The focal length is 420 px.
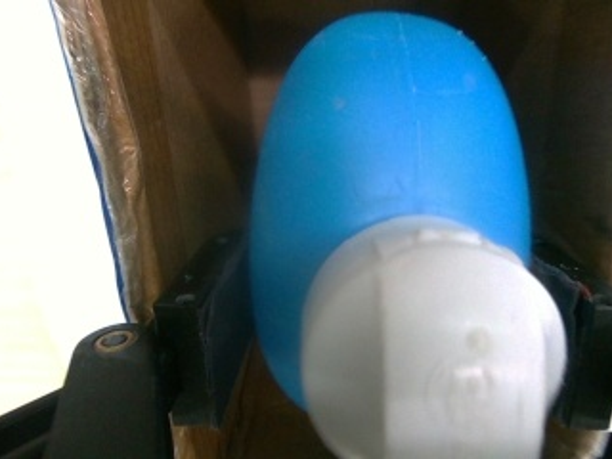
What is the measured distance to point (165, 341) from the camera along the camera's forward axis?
0.229ft

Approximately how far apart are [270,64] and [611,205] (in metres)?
0.183

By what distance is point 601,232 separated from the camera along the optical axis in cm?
6.7

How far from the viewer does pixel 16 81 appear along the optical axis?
23.5 cm

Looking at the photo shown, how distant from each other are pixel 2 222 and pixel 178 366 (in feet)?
0.840

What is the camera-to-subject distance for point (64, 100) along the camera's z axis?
0.778ft

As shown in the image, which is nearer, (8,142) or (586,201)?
(586,201)

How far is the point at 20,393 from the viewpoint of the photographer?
301mm

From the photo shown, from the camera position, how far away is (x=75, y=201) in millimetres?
255

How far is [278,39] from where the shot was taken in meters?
0.217

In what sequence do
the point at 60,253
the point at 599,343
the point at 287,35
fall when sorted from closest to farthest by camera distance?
the point at 599,343 → the point at 287,35 → the point at 60,253

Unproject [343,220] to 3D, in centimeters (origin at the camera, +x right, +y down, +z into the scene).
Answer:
(0.6, -0.1, 7.0)

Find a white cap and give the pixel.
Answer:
(435,345)

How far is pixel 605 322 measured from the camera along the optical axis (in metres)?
0.063

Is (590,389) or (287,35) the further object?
(287,35)

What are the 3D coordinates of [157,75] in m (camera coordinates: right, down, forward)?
(-0.026, -0.028, 0.076)

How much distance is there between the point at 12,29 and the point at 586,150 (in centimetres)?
27.2
